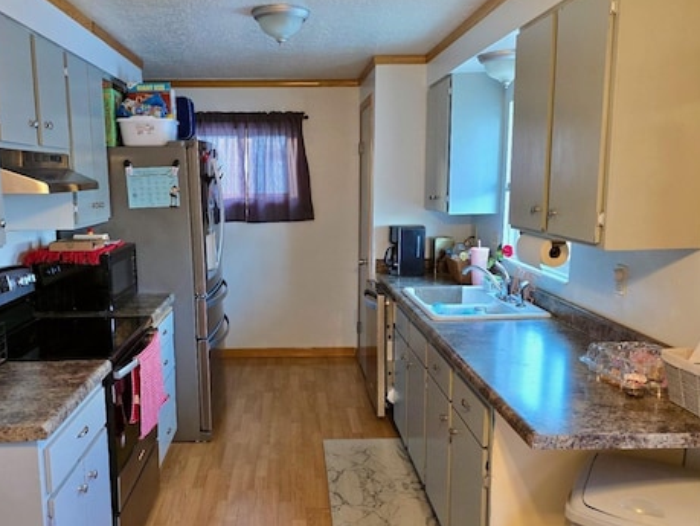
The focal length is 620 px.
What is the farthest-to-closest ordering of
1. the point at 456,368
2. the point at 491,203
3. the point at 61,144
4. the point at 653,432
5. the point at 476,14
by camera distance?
the point at 491,203 > the point at 476,14 > the point at 61,144 > the point at 456,368 > the point at 653,432

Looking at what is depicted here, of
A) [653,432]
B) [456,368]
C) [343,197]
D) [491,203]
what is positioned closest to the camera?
[653,432]

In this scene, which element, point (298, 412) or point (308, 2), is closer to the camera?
point (308, 2)

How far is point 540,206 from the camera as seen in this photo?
2410mm

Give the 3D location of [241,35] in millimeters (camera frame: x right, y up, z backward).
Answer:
(-629, 1309, -3594)

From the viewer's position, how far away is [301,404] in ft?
14.1

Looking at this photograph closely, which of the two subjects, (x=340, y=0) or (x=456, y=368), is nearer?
(x=456, y=368)

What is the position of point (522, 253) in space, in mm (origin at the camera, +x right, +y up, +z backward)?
(750, 38, -2793)

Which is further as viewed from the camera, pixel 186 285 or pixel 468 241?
pixel 468 241

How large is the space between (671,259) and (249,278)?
3703mm

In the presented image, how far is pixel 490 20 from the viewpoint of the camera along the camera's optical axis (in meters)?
3.07

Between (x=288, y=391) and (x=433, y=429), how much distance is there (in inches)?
80.9

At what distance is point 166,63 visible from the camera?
437 centimetres

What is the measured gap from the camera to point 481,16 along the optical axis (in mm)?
3182

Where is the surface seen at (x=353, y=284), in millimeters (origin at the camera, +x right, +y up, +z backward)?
(20, -187, -5385)

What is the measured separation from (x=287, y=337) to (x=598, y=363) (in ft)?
11.8

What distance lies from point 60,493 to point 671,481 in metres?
1.76

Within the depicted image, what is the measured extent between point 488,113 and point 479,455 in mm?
2347

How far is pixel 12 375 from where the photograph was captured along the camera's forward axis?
2.01 meters

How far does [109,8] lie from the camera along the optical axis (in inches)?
118

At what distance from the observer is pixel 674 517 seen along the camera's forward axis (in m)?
1.68

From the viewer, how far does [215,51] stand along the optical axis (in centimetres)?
401

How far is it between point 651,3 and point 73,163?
2.39m
